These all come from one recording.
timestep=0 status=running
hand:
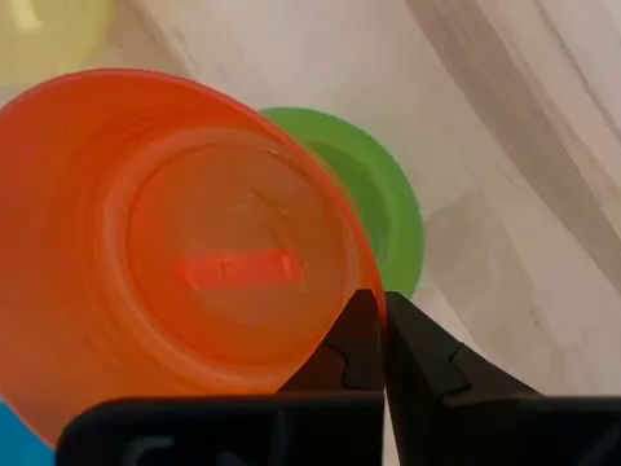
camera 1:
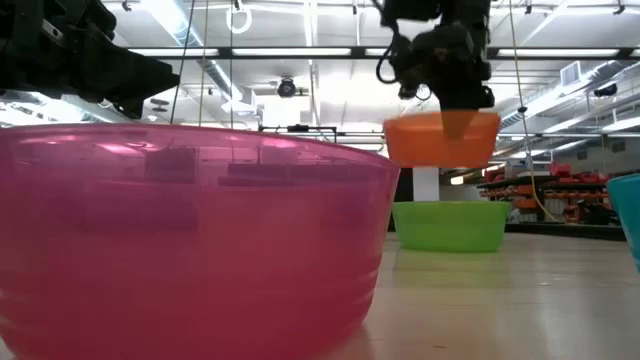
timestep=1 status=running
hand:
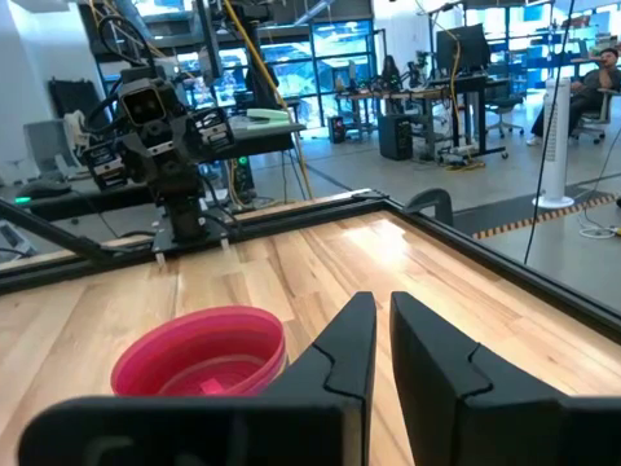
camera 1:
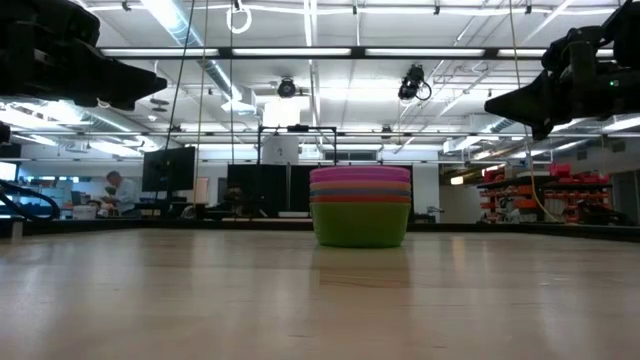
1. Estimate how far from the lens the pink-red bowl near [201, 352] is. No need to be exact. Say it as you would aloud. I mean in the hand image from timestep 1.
Thirty-six centimetres
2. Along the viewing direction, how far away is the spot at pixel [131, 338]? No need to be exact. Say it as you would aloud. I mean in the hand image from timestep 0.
Fifteen centimetres
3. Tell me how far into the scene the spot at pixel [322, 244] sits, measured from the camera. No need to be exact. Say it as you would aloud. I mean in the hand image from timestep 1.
Seventy centimetres
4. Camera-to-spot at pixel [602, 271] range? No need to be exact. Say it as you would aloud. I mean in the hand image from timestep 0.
Twenty-one centimetres
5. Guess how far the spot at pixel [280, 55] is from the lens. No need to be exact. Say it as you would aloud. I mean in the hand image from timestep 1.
Four hundred ninety-five centimetres
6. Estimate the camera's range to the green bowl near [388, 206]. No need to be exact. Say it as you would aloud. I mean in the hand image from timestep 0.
Twenty-two centimetres
